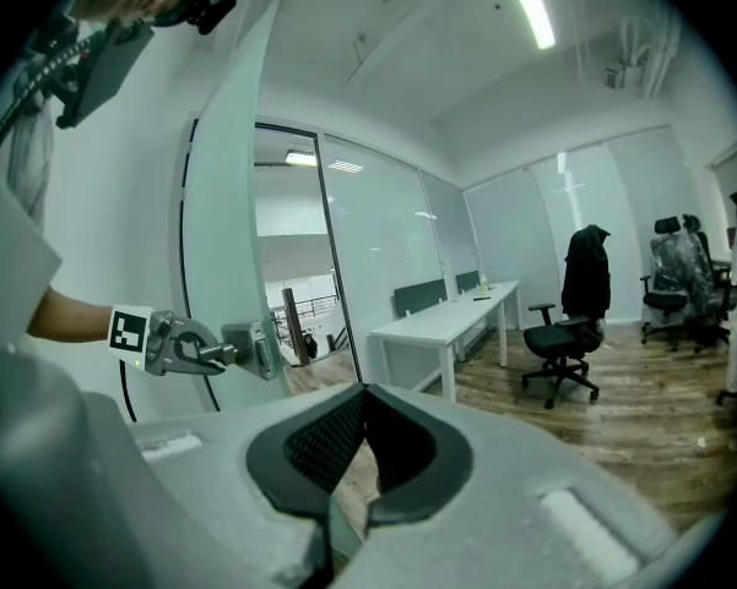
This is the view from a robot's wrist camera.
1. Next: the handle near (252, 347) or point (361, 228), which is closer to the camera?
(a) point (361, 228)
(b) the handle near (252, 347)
(b)
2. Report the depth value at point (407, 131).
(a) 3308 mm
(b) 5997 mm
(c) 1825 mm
(c)
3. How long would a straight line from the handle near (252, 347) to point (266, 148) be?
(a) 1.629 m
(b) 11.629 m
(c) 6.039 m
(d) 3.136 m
(d)
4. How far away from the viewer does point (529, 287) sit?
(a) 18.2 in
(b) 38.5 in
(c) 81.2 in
(c)
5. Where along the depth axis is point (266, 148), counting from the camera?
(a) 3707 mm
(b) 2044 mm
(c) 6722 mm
(b)
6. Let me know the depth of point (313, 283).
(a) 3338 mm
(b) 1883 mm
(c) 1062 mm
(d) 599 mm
(a)
